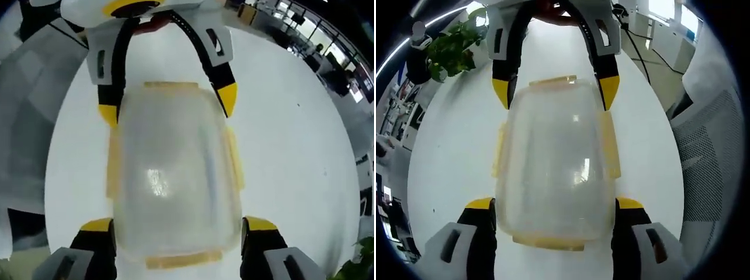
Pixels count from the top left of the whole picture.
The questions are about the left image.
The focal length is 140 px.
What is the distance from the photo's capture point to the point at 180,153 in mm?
160

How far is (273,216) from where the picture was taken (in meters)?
0.18

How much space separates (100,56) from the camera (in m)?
0.10

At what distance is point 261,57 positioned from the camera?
0.40m

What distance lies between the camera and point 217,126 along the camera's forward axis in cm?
18.4

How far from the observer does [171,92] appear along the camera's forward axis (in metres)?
0.19

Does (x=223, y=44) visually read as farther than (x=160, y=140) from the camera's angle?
No

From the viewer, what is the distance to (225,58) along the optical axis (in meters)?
0.11

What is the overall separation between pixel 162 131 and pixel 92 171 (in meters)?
0.12

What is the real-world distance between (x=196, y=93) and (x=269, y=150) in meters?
0.16

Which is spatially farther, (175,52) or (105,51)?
(175,52)

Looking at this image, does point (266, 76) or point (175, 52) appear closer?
point (175, 52)

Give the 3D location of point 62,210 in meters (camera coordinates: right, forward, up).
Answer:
(-0.180, 0.130, -0.099)

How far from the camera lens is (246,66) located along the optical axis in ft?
1.12

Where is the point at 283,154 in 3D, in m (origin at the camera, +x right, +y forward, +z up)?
(0.188, 0.234, -0.024)

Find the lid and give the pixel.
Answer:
(171, 174)

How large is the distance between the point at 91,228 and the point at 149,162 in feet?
0.31

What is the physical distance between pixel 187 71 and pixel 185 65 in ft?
0.07
